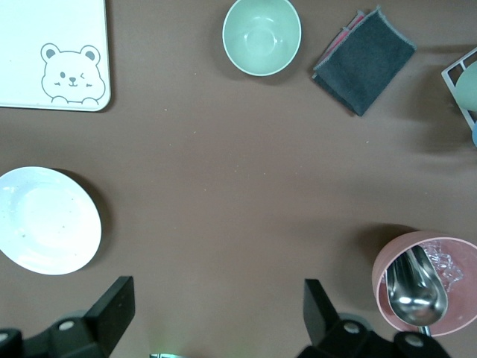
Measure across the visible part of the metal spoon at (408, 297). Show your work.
Physical span ≈ 9.9 cm
Edges: (391, 307), (441, 280)
Span in pixels = sqrt((441 - 391)^2 + (307 - 280)^2) = 57 px
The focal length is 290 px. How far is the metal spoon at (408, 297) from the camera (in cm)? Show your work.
Distance from the camera = focal length * physical span / span in pixels = 290 * 9.9 / 57 = 50.4 cm
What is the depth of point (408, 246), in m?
0.487
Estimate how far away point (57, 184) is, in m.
0.555
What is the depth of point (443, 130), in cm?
51.8
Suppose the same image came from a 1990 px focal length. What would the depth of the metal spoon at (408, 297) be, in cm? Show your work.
Distance from the camera = focal length * physical span / span in pixels = 1990 * 9.9 / 57 = 345.6 cm
